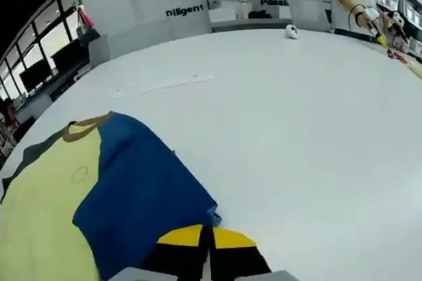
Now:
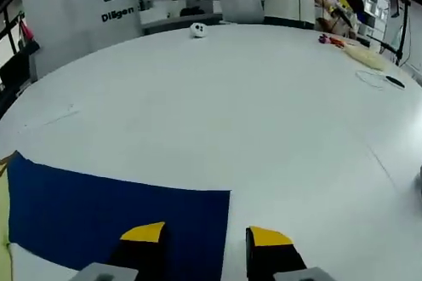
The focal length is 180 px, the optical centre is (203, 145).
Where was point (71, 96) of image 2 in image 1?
[184, 68]
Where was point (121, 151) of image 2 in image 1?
[299, 115]
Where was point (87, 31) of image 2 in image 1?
[151, 25]
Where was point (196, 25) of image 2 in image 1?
[291, 27]
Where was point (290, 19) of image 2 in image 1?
[358, 31]
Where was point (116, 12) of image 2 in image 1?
[181, 9]
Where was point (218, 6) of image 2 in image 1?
[285, 12]
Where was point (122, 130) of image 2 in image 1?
[288, 99]
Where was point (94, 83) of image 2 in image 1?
[211, 60]
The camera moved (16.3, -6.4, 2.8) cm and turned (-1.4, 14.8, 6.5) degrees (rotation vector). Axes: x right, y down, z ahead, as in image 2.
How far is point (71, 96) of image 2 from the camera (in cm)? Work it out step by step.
Match in image 1: (184, 68)
Lens distortion: too large to triangulate
Depth by eye ≈ 35.1 cm
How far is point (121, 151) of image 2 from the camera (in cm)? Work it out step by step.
Match in image 1: (299, 115)
Lens distortion: too large to triangulate
Depth by eye ≈ 20.3 cm
